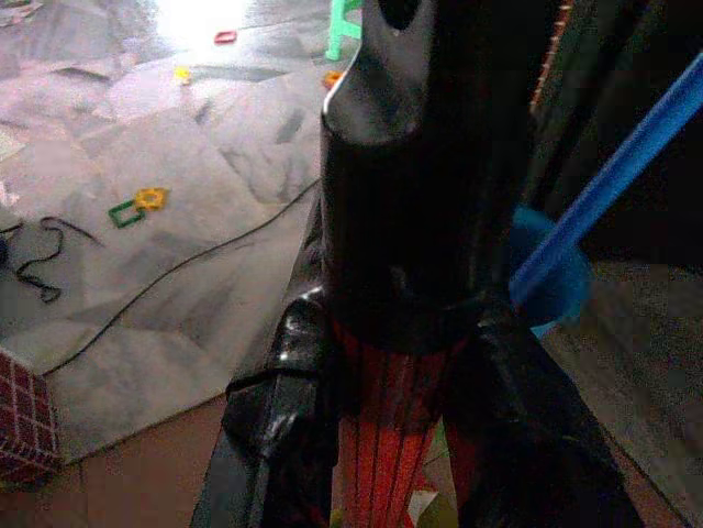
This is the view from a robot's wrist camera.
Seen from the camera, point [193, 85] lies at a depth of 139 cm.
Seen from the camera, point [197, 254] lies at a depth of 101 cm.
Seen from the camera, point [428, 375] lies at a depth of 7 cm.
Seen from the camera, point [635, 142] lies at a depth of 26 cm.
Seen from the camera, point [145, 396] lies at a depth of 83 cm.
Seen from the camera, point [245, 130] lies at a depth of 127 cm.
